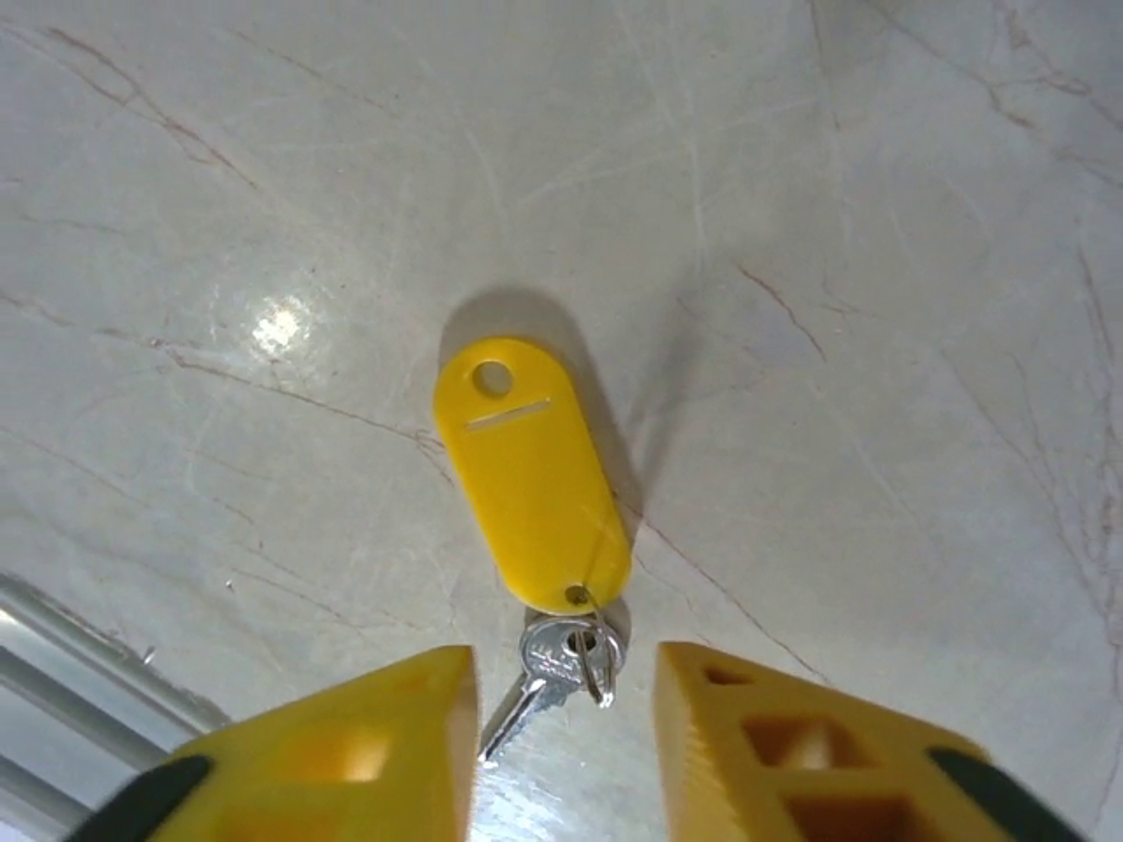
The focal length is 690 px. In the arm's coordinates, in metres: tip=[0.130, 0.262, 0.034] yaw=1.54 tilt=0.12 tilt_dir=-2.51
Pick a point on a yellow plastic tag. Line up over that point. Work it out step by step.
Yellow plastic tag: pixel (513, 428)
Going straight down, the gripper lands at: (573, 586)
Gap right in the picture ≈ -0.009 m
Gap up in the picture ≈ 0.029 m
Picture right, in the arm's axes = (cos(yaw), sin(yaw)) = (cos(1.54), sin(1.54)) = (0.031, 1.000)
Picture up, in the arm's axes = (-sin(yaw), cos(yaw)) = (-1.000, 0.031)
Move = gap right × picture right + gap up × picture up = -0.009 × (0.031, 1.000) + 0.029 × (-1.000, 0.031) = (-0.029, -0.008) m
Goal = tip + move = (0.130, 0.262) + (-0.029, -0.008) = (0.101, 0.254) m
Distance to move = √((-0.029)² + (-0.008)²) = 0.030 m
Already lined up (within 0.02 m)? 0.030 ≥ 0.02, so no
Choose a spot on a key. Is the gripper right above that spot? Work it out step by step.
Key: pixel (551, 641)
Going straight down, the gripper lands at: (573, 586)
Gap right in the picture ≈ -0.004 m
Gap up in the picture ≈ -0.013 m
Picture right, in the arm's axes = (cos(yaw), sin(yaw)) = (cos(1.54), sin(1.54)) = (0.031, 1.000)
Picture up, in the arm's axes = (-sin(yaw), cos(yaw)) = (-1.000, 0.031)
Move = gap right × picture right + gap up × picture up = -0.004 × (0.031, 1.000) + (-0.013) × (-1.000, 0.031) = (0.013, -0.004) m
Goal = tip + move = (0.130, 0.262) + (0.013, -0.004) = (0.143, 0.258) m
Distance to move = √(0.013² + (-0.004)²) = 0.014 m
Lined up (within 0.02 m)? 0.014 < 0.02, so yes
